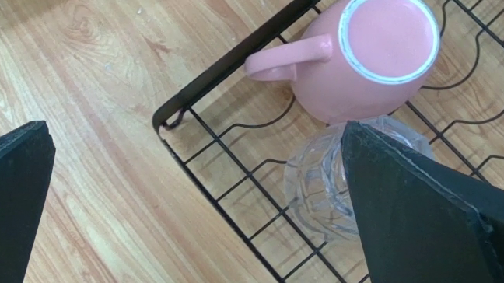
Q1. How far does the TCP still need to travel forward to reach the level of the pink ceramic mug near (361, 54)?
A) 11 cm
B) 5 cm
A1. A

Q2. How far laterally do the gripper fingers have to travel to be aligned with the pink ceramic mug near (361, 54)?
A) right 9 cm
B) left 9 cm
A2. A

